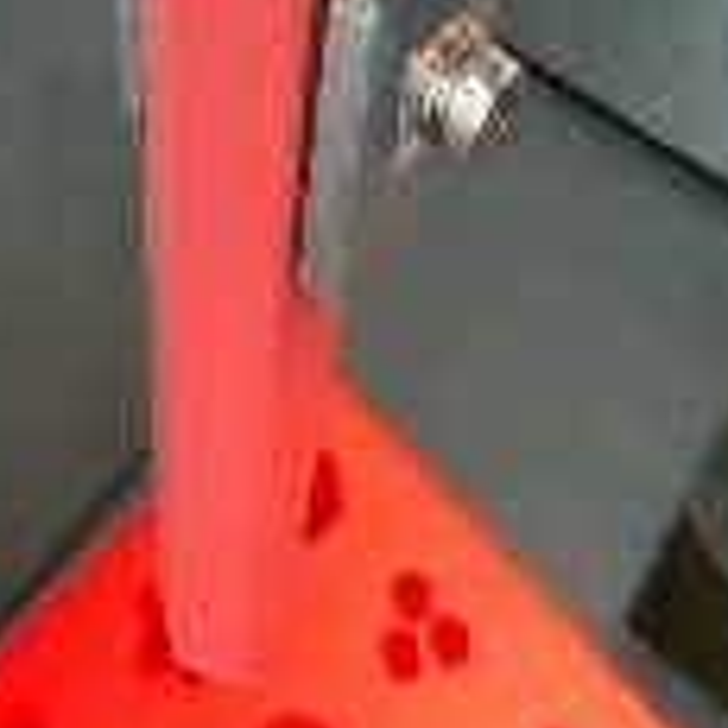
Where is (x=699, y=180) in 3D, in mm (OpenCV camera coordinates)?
(193, -81, 617)

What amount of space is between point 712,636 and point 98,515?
0.27 meters

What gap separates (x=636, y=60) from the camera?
62.1 centimetres

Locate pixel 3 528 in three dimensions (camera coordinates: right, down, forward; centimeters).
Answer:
(-16.2, 5.6, 42.9)

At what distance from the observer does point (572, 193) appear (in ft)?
1.98

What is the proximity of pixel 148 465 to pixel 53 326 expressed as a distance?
2.83 inches

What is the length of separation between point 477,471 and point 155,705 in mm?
195

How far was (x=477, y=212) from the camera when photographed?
0.59m

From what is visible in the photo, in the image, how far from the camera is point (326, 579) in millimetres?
407

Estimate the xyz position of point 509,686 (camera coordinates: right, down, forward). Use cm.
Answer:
(5.4, 9.3, 39.4)

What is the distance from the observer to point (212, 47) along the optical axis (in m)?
0.12

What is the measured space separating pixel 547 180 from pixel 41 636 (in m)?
0.36

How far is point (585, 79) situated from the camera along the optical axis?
0.63 m

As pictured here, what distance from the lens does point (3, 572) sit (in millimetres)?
429

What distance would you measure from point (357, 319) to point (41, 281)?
0.574 feet

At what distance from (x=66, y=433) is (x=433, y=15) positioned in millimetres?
375

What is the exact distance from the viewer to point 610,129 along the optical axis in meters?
0.63

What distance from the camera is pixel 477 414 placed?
0.52m
